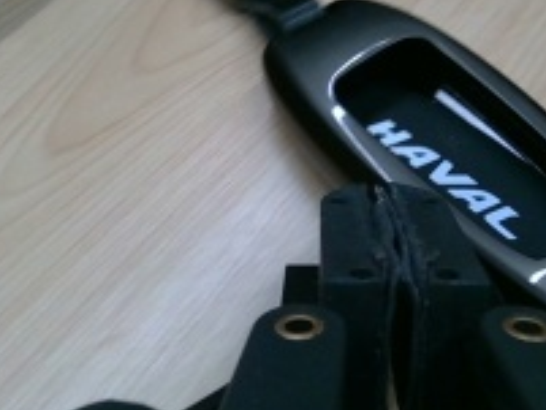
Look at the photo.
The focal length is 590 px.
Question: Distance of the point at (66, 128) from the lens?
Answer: 5.7 in

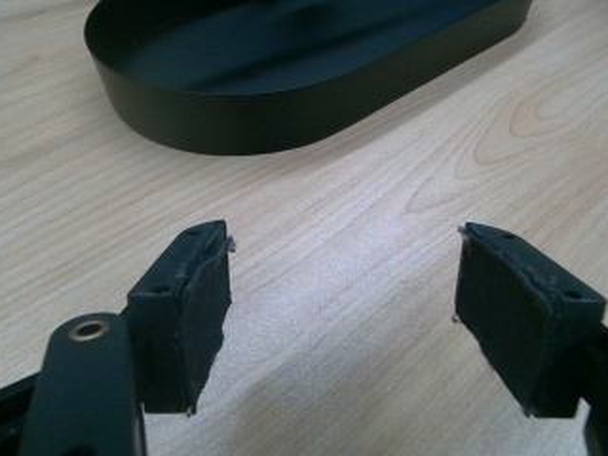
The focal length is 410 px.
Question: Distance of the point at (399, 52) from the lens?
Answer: 7.5 in

